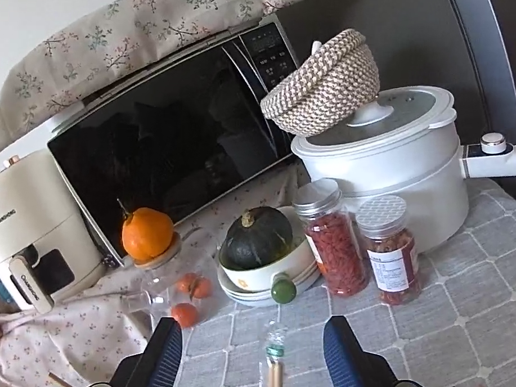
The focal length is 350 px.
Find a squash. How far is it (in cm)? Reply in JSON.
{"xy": [259, 238], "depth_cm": 47.0}
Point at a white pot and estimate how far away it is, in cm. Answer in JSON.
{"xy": [400, 146], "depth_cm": 34.0}
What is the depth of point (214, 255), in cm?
58.4
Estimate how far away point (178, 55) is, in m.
0.502
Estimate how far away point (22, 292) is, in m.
0.566
